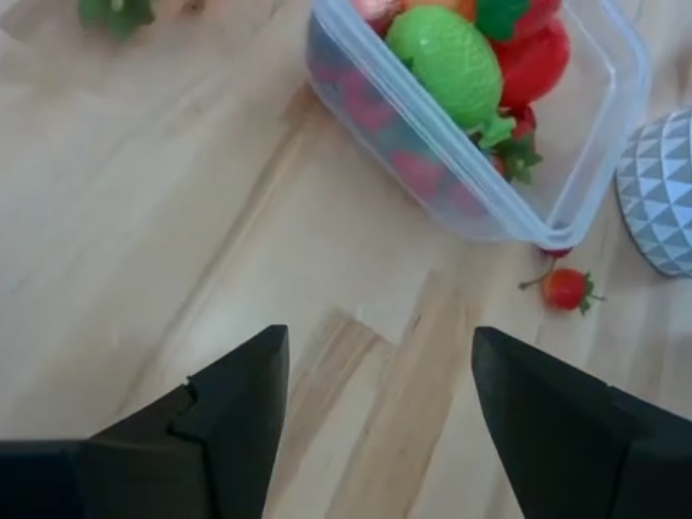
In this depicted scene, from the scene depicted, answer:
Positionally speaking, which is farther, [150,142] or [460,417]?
[460,417]

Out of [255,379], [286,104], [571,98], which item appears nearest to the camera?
[255,379]

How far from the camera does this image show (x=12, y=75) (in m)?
0.177

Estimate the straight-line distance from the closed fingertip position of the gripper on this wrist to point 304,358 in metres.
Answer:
0.110

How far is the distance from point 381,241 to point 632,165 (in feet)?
0.737

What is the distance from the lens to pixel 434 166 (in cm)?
21.5

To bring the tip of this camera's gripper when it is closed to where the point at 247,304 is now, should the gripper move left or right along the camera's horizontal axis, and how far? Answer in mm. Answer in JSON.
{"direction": "left", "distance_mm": 52}

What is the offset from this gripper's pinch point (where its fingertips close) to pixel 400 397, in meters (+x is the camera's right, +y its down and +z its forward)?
(0.018, 0.048, 0.123)

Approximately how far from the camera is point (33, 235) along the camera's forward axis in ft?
0.561

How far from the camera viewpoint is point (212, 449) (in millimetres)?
59

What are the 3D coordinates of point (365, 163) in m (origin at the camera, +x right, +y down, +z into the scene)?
(0.010, -0.051, 0.249)

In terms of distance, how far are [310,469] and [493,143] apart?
0.193 metres

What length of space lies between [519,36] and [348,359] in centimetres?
18.6

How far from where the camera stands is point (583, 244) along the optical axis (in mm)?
325

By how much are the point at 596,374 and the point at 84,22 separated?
0.344 meters

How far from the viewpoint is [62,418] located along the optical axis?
165 mm

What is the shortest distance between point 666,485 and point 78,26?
0.238 meters

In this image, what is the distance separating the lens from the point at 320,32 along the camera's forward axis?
19.5 centimetres

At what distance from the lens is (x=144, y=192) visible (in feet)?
0.633

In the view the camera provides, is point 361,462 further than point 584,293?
No

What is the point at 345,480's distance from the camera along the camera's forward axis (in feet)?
0.692

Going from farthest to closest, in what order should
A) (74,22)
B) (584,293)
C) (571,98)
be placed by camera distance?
1. (571,98)
2. (584,293)
3. (74,22)

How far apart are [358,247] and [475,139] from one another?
93 mm

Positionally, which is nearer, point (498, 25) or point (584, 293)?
point (498, 25)

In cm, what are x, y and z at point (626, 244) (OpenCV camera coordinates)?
(21.0, -1.1, 35.0)

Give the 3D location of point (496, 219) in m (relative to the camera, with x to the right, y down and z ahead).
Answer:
(0.068, -0.018, 0.213)

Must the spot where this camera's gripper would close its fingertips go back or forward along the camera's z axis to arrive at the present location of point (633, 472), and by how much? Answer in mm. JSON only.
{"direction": "back", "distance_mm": 53}
